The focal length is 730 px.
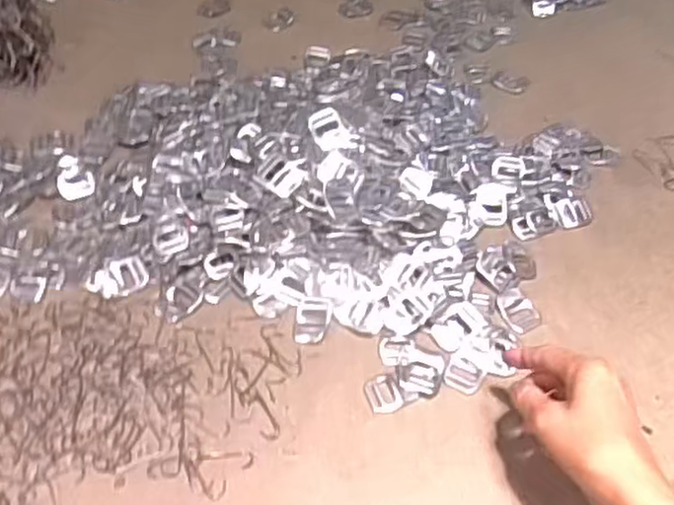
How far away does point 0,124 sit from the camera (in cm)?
72.7

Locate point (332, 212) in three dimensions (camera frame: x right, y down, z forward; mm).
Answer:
(-4, -33, 610)

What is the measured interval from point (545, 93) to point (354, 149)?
279mm

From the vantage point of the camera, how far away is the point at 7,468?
49.1cm

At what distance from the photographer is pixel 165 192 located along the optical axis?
0.634m

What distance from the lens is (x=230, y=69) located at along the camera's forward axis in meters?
0.812

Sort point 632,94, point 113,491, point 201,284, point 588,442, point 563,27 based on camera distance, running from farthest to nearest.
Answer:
point 563,27 → point 632,94 → point 201,284 → point 113,491 → point 588,442

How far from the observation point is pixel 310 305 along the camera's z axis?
1.911 feet

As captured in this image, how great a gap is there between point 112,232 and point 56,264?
52mm

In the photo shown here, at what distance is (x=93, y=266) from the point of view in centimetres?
61.2

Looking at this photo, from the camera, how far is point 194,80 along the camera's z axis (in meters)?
0.779

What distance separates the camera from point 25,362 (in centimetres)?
54.6

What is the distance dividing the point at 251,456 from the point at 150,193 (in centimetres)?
25.7

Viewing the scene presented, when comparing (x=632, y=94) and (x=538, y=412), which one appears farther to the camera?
(x=632, y=94)

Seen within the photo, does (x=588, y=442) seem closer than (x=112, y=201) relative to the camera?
Yes

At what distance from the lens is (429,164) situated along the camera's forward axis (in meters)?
0.663

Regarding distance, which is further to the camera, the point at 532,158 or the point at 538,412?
the point at 532,158

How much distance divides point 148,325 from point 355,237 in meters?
0.181

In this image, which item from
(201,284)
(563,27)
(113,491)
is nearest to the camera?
(113,491)

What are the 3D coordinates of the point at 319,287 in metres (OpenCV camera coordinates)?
(-0.014, 0.028, 0.583)

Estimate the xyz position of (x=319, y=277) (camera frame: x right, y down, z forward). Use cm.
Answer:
(-1.4, 2.0, 58.6)

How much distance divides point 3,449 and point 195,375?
5.26 inches

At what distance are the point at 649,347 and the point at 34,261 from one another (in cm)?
50.5
